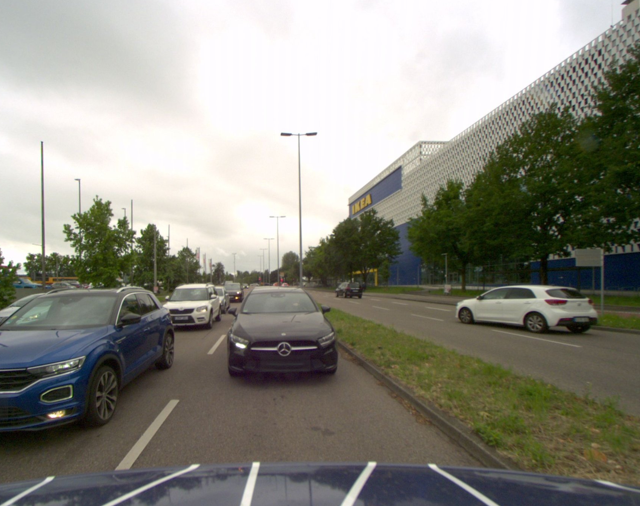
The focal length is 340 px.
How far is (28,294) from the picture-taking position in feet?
83.3

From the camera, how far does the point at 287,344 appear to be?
4935 millimetres

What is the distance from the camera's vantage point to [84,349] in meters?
3.32

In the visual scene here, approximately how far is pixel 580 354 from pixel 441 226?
37.5 m

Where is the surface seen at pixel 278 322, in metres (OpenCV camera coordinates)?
(-0.75, 1.20, 5.78)

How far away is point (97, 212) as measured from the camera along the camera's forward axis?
98.6ft

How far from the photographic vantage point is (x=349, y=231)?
6678 centimetres

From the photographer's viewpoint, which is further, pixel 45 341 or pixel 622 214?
pixel 622 214

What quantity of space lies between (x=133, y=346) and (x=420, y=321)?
13.0 meters

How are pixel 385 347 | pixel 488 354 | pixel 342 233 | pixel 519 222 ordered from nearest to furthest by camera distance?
pixel 385 347 → pixel 488 354 → pixel 519 222 → pixel 342 233

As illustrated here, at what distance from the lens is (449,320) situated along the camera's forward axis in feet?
52.5

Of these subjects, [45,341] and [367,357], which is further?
[367,357]

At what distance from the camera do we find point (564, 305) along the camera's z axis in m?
10.8

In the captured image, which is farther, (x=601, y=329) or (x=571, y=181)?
(x=571, y=181)

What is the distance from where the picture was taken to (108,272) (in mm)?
29723

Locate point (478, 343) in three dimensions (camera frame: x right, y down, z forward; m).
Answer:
(3.92, 2.38, 9.58)

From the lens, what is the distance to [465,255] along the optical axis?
43.6m

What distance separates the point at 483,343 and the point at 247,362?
7.27 metres

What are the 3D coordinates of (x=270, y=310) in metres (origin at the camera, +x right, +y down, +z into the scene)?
(-1.24, 1.39, 7.99)

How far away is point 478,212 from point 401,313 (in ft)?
65.6

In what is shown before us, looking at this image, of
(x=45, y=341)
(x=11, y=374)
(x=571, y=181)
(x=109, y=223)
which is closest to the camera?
(x=11, y=374)

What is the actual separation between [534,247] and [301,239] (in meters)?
21.5

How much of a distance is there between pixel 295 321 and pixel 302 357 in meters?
1.11
